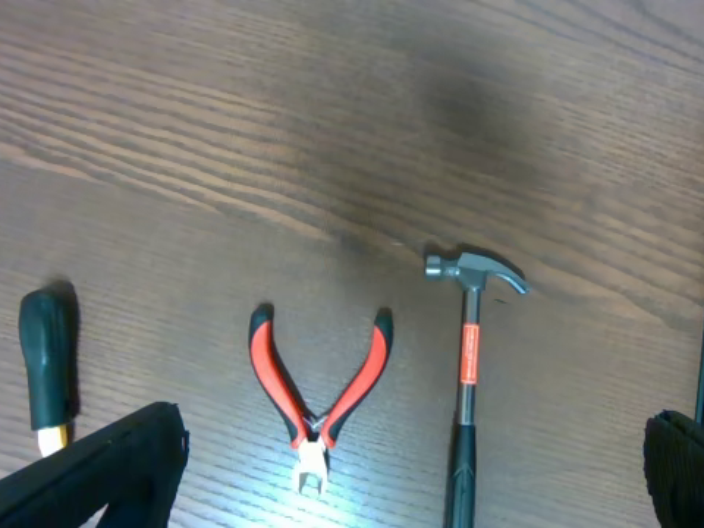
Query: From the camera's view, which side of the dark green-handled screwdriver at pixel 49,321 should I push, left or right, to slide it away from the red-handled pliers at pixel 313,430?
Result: Right
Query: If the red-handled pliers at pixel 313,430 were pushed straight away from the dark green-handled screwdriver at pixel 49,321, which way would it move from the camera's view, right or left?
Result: Right
